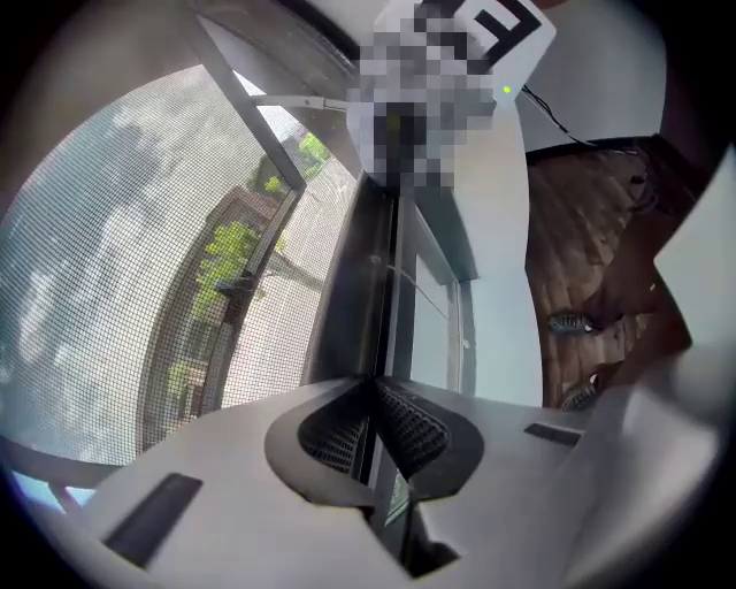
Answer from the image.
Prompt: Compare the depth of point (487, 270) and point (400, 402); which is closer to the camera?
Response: Point (400, 402) is in front.

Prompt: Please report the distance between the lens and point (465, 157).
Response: 36.7 centimetres from the camera.

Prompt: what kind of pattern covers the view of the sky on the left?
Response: a fine grid of dark lines, like a mesh screen, covers it.

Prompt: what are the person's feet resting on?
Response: they're on a brown floor that looks like wood planks.

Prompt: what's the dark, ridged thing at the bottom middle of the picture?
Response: it's the pair of black textured gripper fingers.

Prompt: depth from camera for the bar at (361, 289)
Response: Approximately 13.1 centimetres.

